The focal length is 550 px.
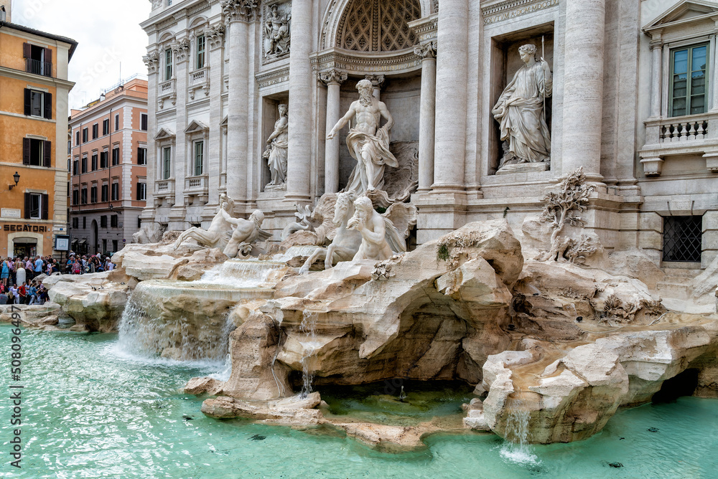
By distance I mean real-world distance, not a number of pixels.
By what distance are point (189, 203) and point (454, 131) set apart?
14.0 meters

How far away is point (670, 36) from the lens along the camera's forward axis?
35.7 feet

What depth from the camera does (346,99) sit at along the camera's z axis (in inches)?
706

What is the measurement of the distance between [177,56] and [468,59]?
1515 cm

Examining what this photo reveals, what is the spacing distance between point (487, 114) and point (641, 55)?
3397 millimetres

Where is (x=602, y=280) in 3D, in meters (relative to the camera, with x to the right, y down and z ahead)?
(4.32, 0.72, 9.76)

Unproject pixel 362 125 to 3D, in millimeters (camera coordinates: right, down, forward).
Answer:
(111, -3210, 15383)

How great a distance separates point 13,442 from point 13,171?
23.5 meters

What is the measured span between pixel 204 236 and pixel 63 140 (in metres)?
16.4

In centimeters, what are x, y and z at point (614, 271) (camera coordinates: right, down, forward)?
(501, 63, 1074)

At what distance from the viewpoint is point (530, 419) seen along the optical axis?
20.0 ft

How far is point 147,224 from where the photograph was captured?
25.3 metres

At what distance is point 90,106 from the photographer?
135 feet

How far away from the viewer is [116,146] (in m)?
36.5

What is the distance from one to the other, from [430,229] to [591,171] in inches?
152

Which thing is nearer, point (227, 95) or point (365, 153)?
point (365, 153)

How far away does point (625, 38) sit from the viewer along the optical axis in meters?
11.3

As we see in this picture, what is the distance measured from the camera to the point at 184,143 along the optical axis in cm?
2347

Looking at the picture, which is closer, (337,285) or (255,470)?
(255,470)

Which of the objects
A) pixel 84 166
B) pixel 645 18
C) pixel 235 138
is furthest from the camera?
pixel 84 166

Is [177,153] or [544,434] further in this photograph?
[177,153]

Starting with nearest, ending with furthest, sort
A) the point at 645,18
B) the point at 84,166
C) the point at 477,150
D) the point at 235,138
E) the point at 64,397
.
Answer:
the point at 64,397 → the point at 645,18 → the point at 477,150 → the point at 235,138 → the point at 84,166

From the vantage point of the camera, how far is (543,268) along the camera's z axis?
1002 cm
